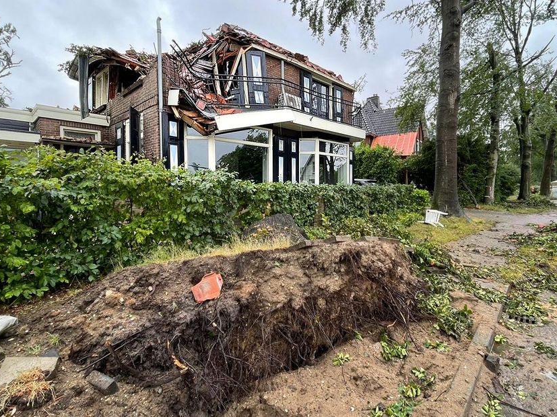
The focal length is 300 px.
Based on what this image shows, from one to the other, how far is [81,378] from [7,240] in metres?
1.86

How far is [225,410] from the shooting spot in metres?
2.22

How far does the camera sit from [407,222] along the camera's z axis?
902 centimetres

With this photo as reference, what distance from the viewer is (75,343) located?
253 centimetres

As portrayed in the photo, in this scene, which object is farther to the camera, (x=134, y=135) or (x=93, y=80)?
(x=93, y=80)

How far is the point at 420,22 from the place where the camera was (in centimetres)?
1266

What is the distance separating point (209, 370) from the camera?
2385 millimetres

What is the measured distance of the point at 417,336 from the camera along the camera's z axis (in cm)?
295

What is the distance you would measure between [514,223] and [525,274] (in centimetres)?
744

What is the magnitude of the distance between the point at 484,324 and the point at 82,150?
536 centimetres

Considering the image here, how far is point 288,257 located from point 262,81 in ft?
32.3

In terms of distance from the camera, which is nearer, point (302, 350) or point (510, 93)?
point (302, 350)

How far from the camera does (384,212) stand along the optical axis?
10245 millimetres

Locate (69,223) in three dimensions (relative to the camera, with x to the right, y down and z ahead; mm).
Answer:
(-2440, 178, 3658)

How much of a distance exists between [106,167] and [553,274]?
710 cm

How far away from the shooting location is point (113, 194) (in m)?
4.04

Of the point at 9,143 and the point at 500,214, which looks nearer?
the point at 9,143

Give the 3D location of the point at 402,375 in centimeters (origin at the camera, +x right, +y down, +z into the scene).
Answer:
(105, 141, 243)

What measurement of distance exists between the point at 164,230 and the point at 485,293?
15.2ft

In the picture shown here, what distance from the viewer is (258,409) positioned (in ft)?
7.09

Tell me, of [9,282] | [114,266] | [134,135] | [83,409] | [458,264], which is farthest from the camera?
[134,135]

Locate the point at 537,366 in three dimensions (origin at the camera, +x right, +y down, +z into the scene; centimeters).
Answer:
(238, 145, 257)

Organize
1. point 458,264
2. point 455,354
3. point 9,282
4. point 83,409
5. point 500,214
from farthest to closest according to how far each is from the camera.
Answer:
point 500,214 → point 458,264 → point 9,282 → point 455,354 → point 83,409
